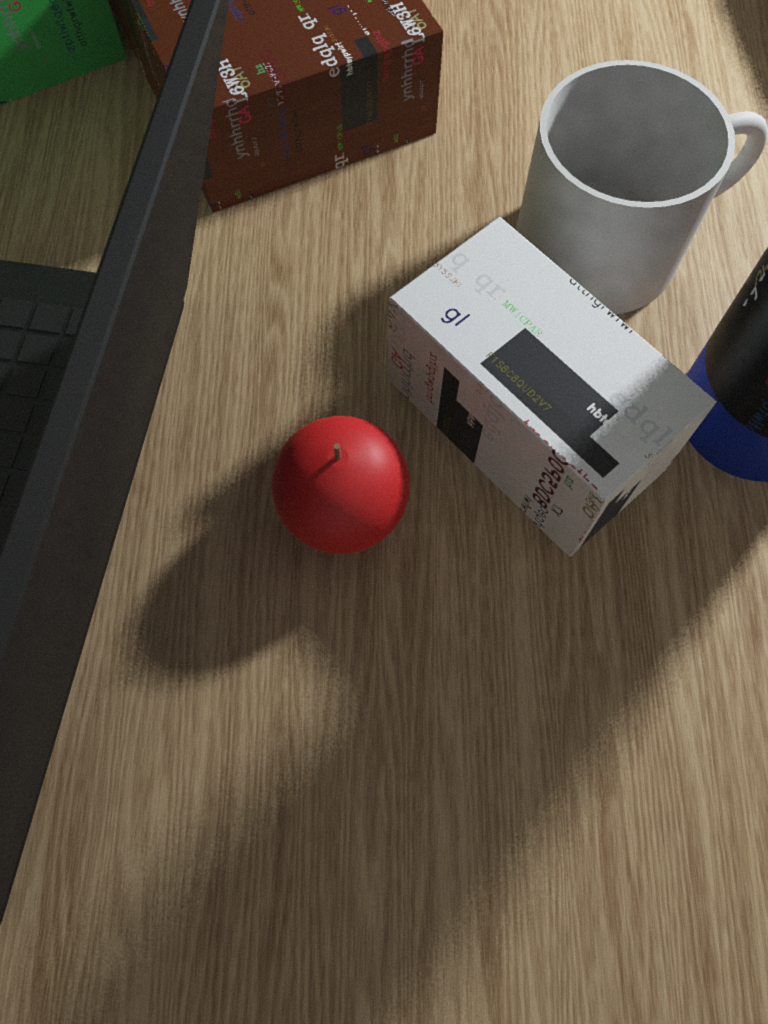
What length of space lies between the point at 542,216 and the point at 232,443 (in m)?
0.188

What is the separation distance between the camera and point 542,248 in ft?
1.397

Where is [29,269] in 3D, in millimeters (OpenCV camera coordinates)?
(-186, -127, 442)

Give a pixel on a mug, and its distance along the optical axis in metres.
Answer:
(630, 157), 0.454 metres

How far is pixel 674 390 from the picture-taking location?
13.79 inches

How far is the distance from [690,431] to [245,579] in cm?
20.9

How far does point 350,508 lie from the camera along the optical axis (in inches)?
13.78

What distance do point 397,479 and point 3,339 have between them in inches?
8.66

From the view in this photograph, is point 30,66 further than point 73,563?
Yes

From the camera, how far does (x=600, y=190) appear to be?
0.473 m

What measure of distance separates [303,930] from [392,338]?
256 millimetres

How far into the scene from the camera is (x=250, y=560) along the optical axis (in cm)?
39.4

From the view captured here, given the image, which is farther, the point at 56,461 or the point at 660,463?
the point at 660,463

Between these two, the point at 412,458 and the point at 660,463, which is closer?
the point at 660,463

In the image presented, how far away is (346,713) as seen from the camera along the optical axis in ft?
1.208

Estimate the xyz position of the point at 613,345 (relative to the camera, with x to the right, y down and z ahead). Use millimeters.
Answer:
(98, -71, 358)

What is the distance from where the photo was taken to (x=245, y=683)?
373 millimetres

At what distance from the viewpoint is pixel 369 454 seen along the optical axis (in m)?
0.354
